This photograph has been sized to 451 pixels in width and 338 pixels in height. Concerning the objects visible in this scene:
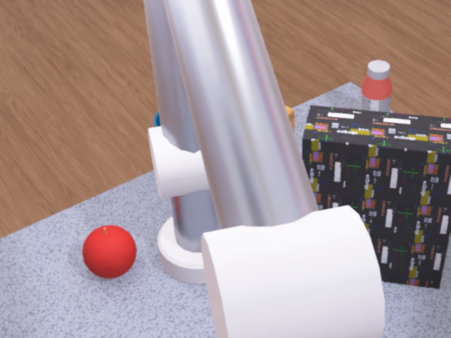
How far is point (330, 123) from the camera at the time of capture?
2.874 feet

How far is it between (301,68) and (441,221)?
2.085m

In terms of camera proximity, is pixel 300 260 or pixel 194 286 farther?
pixel 194 286

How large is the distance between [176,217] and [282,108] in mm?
460

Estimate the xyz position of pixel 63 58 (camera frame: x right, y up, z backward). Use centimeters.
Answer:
(-61.2, 42.0, -306.0)

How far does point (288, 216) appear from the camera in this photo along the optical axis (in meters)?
0.461

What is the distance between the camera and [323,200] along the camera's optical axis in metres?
0.911

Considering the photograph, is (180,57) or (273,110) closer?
(273,110)

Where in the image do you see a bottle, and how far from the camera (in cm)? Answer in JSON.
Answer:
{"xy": [376, 88], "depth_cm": 113.8}

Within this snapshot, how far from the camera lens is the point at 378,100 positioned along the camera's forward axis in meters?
1.147

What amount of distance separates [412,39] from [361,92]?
199.0cm

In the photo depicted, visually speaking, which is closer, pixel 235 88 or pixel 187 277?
pixel 235 88

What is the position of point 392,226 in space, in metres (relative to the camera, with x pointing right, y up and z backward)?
(0.189, -0.065, -0.914)

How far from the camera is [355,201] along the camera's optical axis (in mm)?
902

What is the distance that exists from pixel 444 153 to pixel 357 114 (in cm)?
10.7

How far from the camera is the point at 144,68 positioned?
2981 millimetres

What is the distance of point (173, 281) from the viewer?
0.995m

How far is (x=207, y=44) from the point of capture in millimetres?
533
